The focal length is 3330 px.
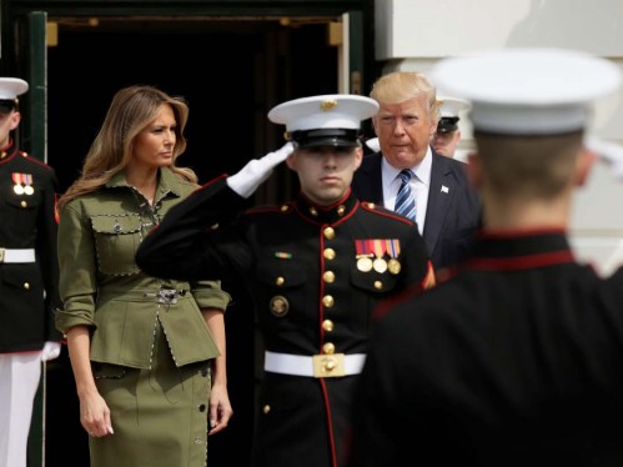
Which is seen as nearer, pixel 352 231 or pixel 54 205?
pixel 352 231

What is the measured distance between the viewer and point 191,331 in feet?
36.8

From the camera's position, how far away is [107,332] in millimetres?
11033

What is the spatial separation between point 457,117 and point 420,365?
9.38 meters

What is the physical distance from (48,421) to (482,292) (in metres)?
16.3

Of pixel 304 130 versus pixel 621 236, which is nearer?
pixel 304 130

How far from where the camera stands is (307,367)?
8.82 m

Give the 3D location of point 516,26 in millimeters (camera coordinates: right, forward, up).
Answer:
(900, 14646, 908)

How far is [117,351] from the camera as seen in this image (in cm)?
1100

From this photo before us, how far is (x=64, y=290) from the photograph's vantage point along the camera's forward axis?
11018 millimetres

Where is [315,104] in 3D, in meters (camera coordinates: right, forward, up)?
(0.01, 9.00, 0.35)

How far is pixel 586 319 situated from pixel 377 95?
6.92m

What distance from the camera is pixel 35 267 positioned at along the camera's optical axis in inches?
517

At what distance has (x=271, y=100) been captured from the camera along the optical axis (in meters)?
21.7

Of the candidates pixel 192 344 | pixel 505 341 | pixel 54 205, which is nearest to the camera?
pixel 505 341

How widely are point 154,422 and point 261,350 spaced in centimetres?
869

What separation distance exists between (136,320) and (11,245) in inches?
79.7

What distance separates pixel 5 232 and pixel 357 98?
13.4 feet

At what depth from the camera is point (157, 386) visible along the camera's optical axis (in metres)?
11.1

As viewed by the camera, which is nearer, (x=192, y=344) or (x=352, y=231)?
(x=352, y=231)

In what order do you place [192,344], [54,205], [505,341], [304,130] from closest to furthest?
1. [505,341]
2. [304,130]
3. [192,344]
4. [54,205]

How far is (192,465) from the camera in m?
11.2

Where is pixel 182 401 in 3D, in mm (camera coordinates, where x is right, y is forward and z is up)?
(-428, 11103, -559)
